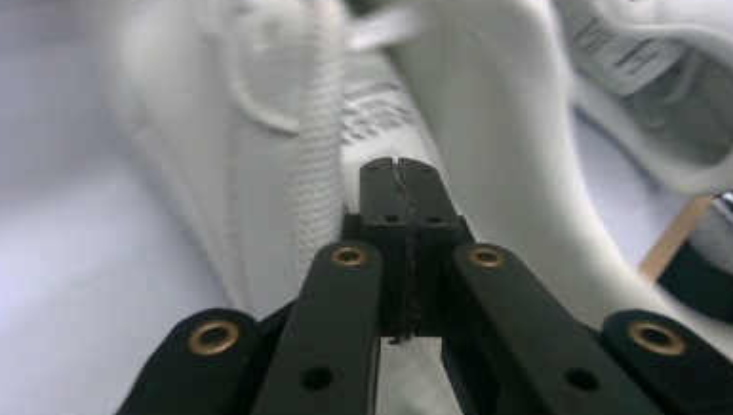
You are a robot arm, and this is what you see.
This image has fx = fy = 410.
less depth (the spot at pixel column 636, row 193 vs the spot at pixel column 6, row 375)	the spot at pixel column 6, row 375
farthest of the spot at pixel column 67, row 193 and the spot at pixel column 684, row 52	the spot at pixel column 684, row 52
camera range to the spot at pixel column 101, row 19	18 centimetres
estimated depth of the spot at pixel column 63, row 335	13 centimetres
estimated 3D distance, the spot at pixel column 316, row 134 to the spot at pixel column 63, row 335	10 centimetres
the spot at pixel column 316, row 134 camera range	10 centimetres
